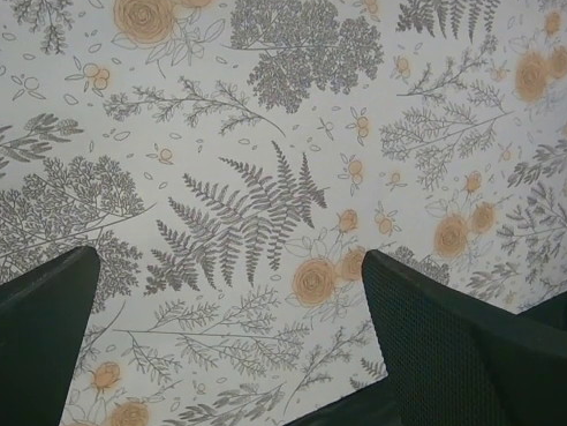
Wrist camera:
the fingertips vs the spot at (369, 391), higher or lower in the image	Higher.
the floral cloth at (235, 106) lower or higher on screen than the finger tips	Higher.
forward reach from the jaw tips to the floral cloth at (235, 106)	17.9 centimetres.
